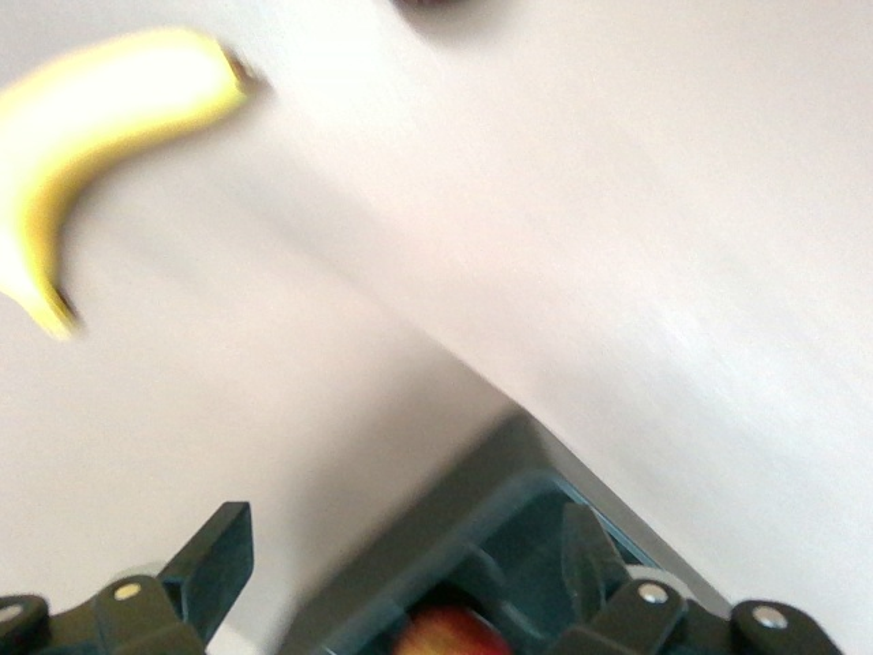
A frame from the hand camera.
Is the banana still farther away than 200 millimetres along the line the tool tip is pointing? Answer: No
Left/right offset of the banana with respect to the end effector in mm? Answer: 144 millimetres left
Do the fingers need to come up or go down in the wrist cam's view to aim at the banana? Answer: Up
